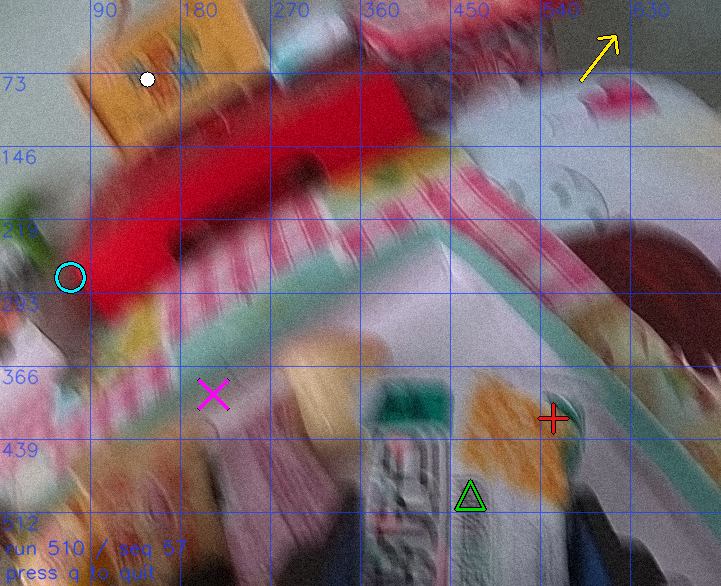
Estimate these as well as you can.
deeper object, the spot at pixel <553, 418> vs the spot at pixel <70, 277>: spot at pixel <70, 277>
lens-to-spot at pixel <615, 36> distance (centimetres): 67.2
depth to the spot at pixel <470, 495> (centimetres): 9.9
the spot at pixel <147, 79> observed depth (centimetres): 47.0
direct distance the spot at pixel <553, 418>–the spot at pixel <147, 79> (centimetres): 53.6
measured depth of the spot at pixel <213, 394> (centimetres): 23.5
